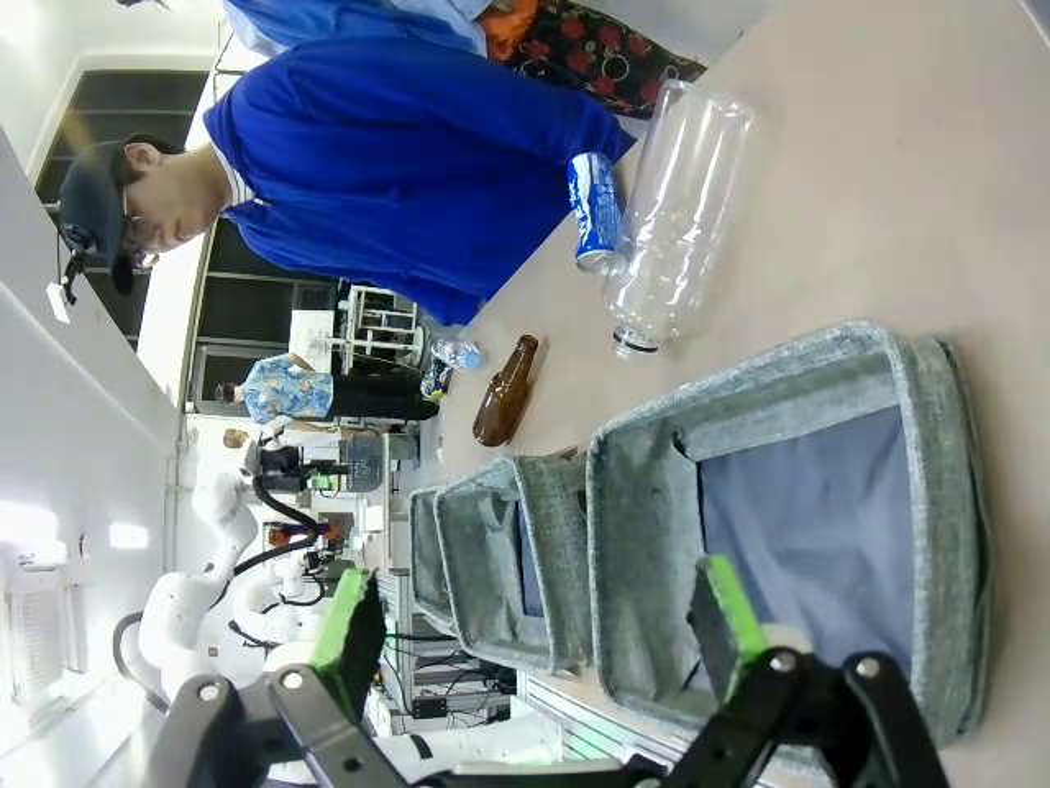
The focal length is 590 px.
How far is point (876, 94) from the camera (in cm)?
30.0
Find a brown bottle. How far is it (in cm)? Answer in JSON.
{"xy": [504, 401], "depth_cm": 81.3}
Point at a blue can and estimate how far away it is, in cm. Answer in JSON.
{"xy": [593, 184], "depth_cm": 58.4}
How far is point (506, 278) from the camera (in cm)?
92.3
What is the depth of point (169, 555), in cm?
461.5
